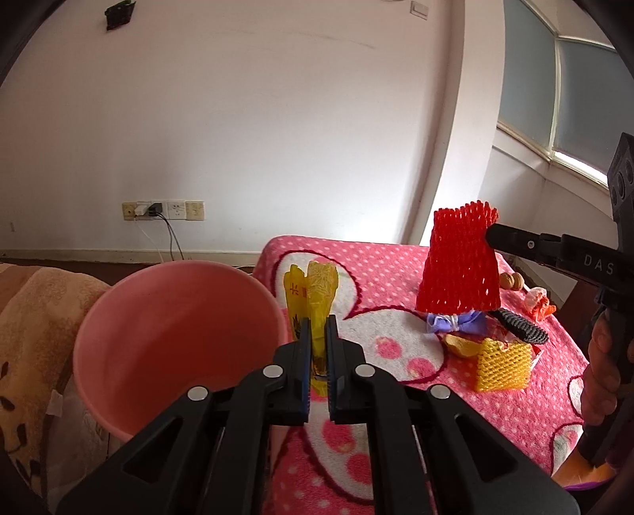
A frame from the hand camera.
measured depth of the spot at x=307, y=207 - 102.6 centimeters
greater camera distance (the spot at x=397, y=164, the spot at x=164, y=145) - the spot at x=397, y=164
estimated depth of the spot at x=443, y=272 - 17.3 centimeters
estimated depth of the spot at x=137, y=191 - 82.4 centimeters
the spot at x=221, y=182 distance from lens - 89.4 centimeters
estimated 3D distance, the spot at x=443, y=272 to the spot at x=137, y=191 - 114.6 centimeters
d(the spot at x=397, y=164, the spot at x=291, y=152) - 46.0 centimeters
